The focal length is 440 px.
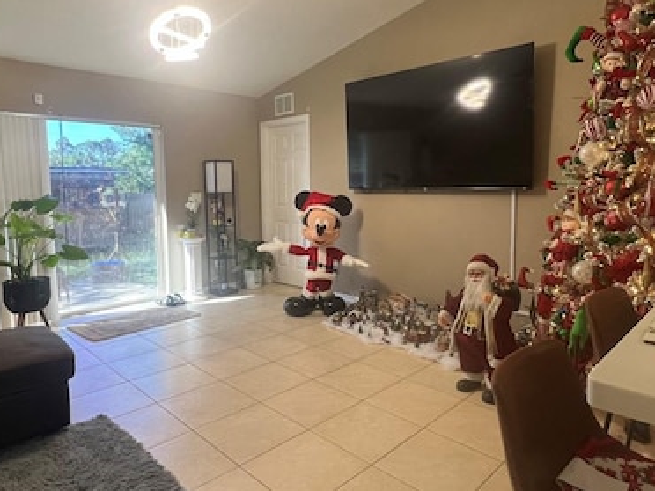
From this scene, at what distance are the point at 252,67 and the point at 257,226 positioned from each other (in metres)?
1.90

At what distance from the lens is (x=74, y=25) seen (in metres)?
3.28

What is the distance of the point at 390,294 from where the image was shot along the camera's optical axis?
13.7 feet

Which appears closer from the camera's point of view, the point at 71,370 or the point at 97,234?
the point at 71,370

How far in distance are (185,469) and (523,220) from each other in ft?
8.70

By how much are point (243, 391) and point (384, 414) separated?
2.82 ft

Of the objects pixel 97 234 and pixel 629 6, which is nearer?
pixel 629 6

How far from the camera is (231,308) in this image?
14.6 ft

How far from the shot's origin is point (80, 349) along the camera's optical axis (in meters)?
3.45

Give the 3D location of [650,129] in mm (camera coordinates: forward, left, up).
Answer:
(1967, -1497, 543)

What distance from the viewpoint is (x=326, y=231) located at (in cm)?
411

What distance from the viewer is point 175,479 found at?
191cm

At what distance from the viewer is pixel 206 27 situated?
2281 millimetres

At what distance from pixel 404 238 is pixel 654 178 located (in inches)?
87.2

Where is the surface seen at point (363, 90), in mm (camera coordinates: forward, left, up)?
(3987, -340, 1443)

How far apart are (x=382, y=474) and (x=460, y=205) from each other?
7.41ft

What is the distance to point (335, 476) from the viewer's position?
1.92 m

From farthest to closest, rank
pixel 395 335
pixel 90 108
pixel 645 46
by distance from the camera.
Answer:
pixel 90 108 → pixel 395 335 → pixel 645 46

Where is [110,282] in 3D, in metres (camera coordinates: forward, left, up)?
(4.62, 2.23, -0.36)

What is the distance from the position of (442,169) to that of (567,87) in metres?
1.04

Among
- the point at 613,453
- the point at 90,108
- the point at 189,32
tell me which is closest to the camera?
the point at 613,453

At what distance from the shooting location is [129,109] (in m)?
4.28
